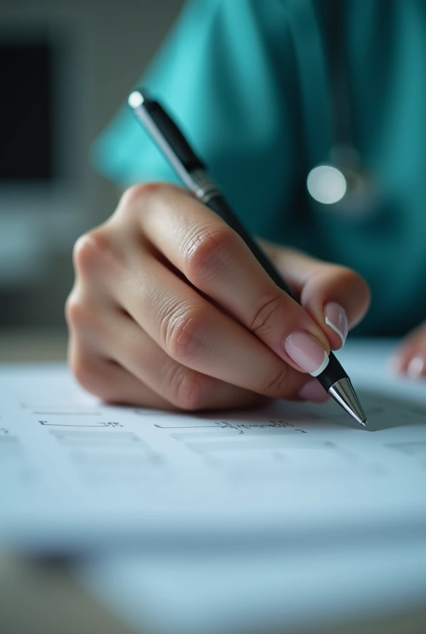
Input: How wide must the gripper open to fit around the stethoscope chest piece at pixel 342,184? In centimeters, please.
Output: 3.8 cm.
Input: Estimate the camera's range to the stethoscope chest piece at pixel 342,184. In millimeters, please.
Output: 501 mm.
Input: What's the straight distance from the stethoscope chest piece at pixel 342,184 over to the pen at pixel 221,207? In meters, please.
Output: 0.189 m.
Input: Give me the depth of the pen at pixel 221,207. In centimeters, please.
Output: 32.7 cm.
